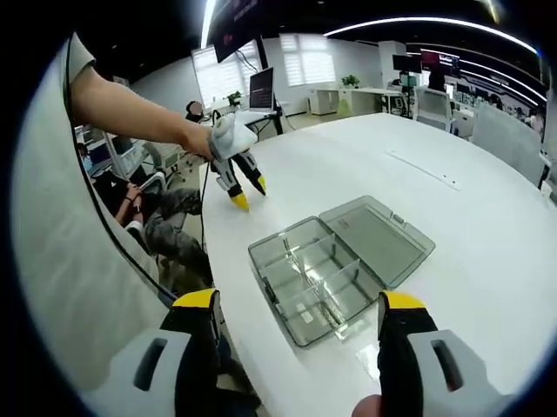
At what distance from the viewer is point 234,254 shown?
313 mm

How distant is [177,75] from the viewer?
269.2 cm

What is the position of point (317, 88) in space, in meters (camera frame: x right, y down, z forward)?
(0.682, -3.437, 4.262)

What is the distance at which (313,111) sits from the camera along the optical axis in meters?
4.406

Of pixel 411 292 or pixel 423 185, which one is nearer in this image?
pixel 411 292

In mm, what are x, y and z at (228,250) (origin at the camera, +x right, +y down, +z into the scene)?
(-120, 74, 324)

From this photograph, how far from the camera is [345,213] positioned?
0.311m

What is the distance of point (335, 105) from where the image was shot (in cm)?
417.3

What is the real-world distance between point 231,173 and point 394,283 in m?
0.345

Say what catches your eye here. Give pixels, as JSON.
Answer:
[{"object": "smoky clear compartment box", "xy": [312, 280]}, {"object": "white table", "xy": [470, 261]}]

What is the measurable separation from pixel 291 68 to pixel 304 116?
1.475m

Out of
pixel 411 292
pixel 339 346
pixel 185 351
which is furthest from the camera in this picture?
pixel 411 292

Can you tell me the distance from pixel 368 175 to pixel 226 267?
0.392 m

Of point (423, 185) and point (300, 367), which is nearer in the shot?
point (300, 367)

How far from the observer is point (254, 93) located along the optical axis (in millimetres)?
927

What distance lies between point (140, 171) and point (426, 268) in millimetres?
2881

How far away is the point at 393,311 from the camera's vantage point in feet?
0.250

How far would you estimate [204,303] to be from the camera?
8.4 centimetres
